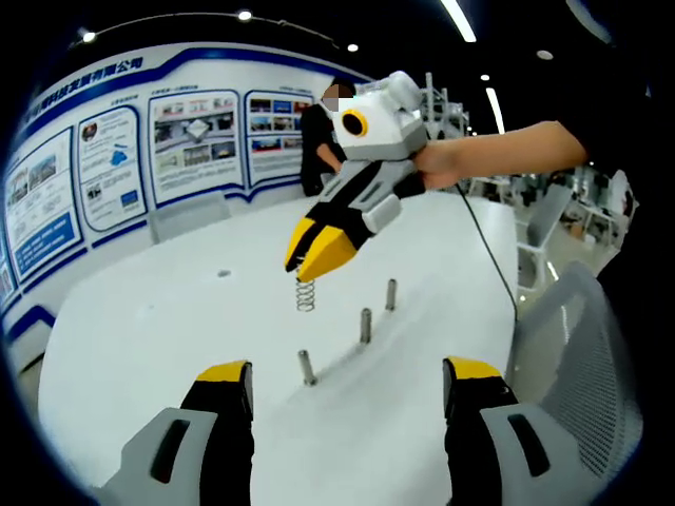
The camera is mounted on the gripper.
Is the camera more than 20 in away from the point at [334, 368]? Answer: no
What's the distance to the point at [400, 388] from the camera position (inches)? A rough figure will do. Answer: 9 in from the camera.
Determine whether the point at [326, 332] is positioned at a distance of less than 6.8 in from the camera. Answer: no
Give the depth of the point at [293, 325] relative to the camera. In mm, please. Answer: That's 348 mm.
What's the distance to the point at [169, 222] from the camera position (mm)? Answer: Somewhere near 807 mm.
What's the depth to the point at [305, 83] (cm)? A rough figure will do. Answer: Approximately 213 cm.
